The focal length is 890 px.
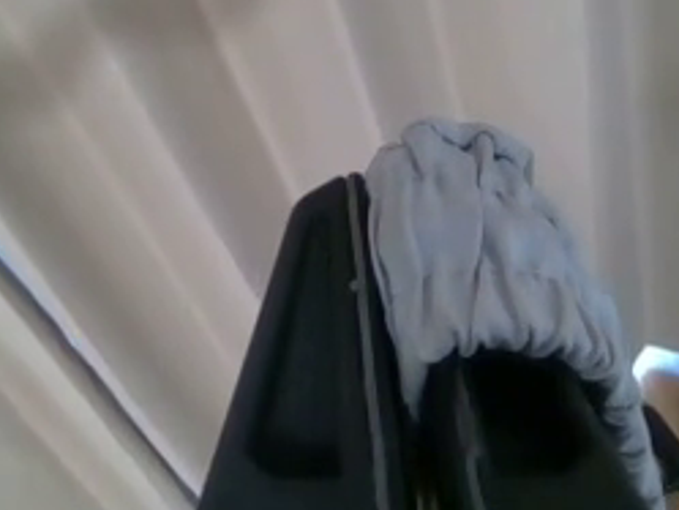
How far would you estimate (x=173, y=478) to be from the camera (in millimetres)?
1114

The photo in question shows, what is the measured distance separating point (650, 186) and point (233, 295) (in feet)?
1.657

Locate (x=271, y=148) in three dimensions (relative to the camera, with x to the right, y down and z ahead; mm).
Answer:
(-71, -107, 889)

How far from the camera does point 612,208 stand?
1.052m

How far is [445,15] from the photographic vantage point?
2.756ft

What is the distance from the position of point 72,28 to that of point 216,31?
0.438 ft

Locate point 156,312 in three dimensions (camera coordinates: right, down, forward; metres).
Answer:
(-0.202, 0.061, 0.965)

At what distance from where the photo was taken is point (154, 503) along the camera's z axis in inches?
44.78

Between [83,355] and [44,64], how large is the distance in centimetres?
32.5

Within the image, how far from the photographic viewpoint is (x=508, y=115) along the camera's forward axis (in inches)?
36.92

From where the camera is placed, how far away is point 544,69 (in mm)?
892

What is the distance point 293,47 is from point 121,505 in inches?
27.69

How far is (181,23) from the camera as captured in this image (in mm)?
756

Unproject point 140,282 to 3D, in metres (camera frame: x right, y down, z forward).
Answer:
(-0.212, 0.028, 0.932)

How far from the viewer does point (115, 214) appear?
869 millimetres

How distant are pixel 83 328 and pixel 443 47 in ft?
1.497

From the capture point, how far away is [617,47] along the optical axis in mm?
898
